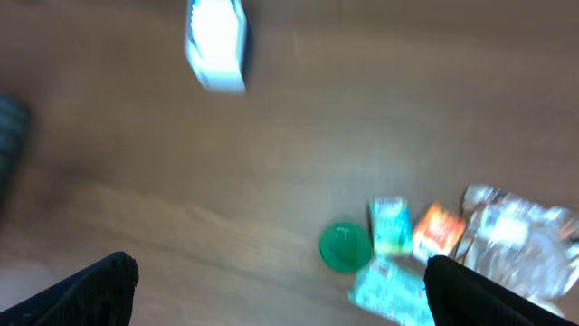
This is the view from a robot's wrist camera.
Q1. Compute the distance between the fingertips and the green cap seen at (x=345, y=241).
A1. Estimated at 287 mm.

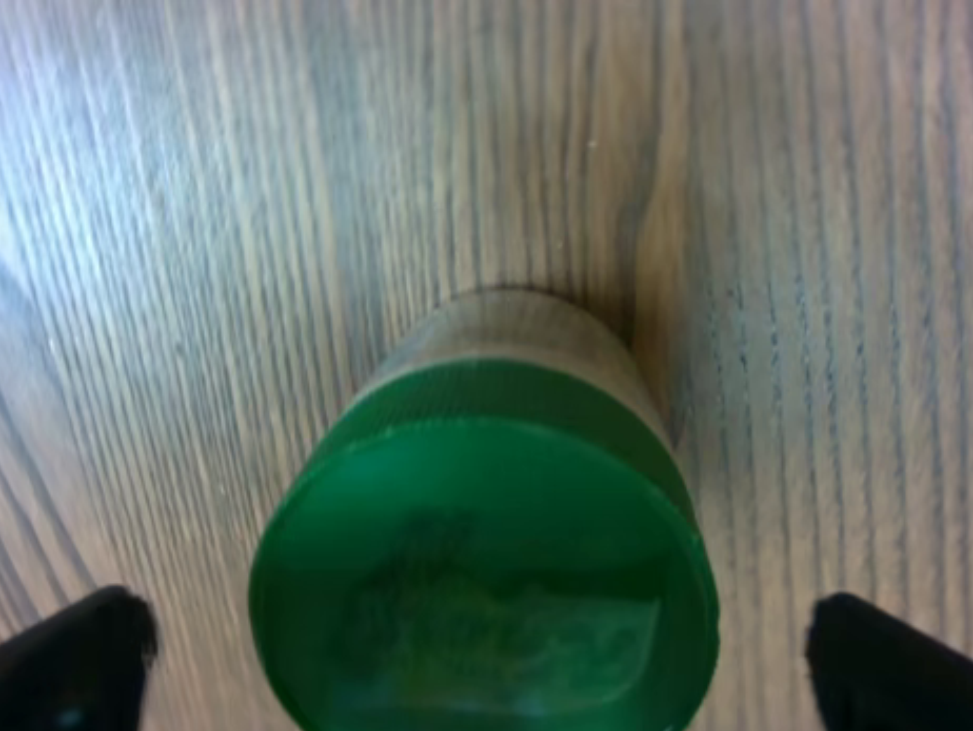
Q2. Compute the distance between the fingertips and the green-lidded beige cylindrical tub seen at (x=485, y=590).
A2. Estimated at 8 mm.

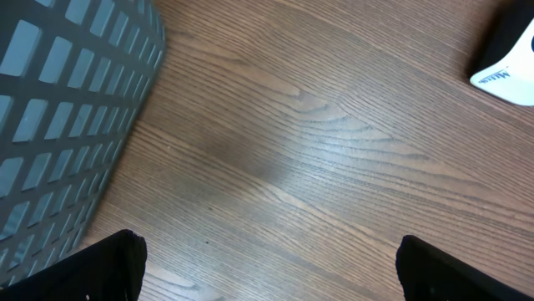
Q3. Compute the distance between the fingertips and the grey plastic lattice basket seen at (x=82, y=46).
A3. Estimated at 166 mm.

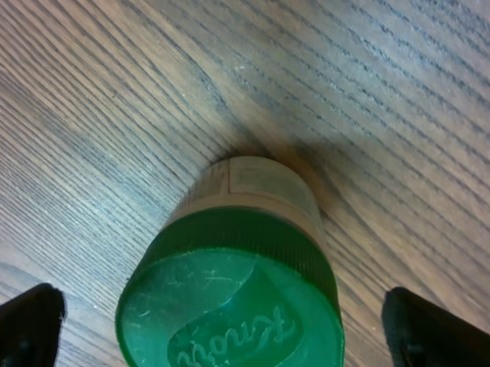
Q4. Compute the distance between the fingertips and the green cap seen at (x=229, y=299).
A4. Estimated at 13 mm.

